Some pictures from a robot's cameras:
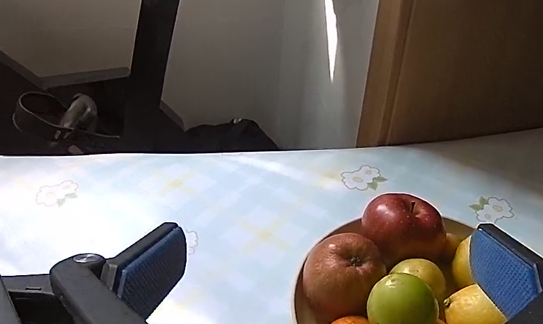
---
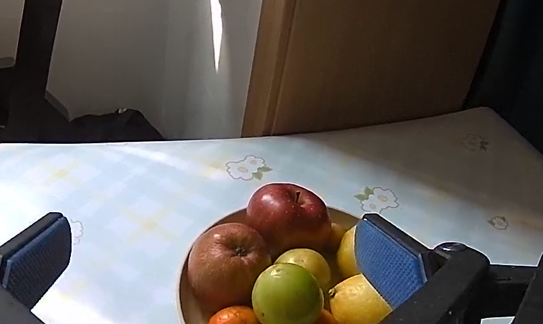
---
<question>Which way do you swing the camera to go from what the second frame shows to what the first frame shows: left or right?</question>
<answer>left</answer>
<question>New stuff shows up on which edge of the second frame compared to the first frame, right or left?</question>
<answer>right</answer>
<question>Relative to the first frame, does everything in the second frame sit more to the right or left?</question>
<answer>left</answer>
